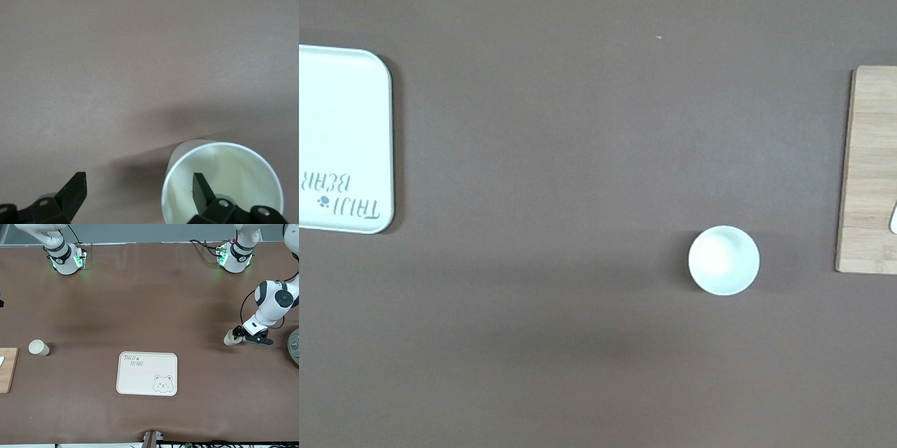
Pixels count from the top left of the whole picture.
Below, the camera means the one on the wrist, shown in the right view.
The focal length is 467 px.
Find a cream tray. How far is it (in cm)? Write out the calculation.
Pixel: (334, 117)
Endpoints: (337, 48), (337, 230)
Size in pixels = 230 - 48 = 182 px
Real size ≈ 22.1 cm
Depth = focal length × real size / size in pixels = 467 × 22.1 / 182 = 56.7 cm
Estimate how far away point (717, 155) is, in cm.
56.7
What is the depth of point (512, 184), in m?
0.584
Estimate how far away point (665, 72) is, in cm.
55.2
